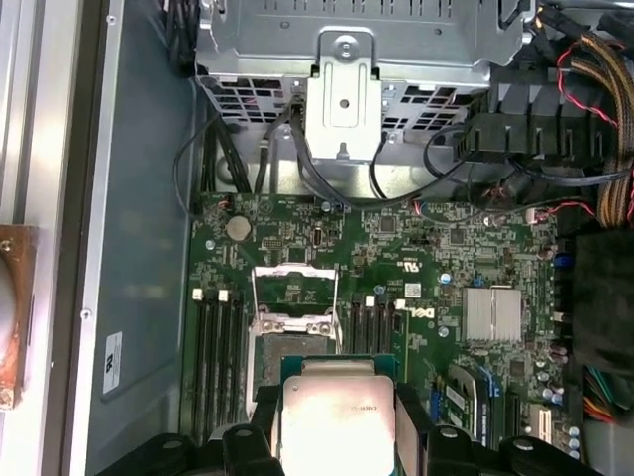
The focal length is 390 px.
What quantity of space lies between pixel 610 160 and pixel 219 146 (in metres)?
0.296

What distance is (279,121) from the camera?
0.324 meters

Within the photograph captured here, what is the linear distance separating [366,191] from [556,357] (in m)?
0.205

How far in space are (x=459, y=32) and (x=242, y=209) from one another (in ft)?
0.666

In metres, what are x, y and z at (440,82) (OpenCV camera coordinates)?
(0.082, -0.104, 0.255)

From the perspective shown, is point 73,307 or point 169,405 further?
point 169,405

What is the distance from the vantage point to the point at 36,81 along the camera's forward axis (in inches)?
14.03

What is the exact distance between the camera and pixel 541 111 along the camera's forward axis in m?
0.256

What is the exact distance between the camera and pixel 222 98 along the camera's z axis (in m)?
0.293

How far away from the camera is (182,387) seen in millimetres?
316

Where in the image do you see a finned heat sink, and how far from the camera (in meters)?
(491, 315), 0.313 meters

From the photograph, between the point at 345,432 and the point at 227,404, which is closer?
the point at 345,432

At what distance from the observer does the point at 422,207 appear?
0.326m

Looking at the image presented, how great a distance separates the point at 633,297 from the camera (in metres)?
0.243

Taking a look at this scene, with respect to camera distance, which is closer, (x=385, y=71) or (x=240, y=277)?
(x=385, y=71)

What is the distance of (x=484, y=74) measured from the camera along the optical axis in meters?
0.253

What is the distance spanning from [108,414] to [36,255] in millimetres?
210

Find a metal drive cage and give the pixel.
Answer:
[415, 40]

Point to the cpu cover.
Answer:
(294,269)

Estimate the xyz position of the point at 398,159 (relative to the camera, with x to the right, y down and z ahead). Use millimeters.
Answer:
(73, -73, 345)
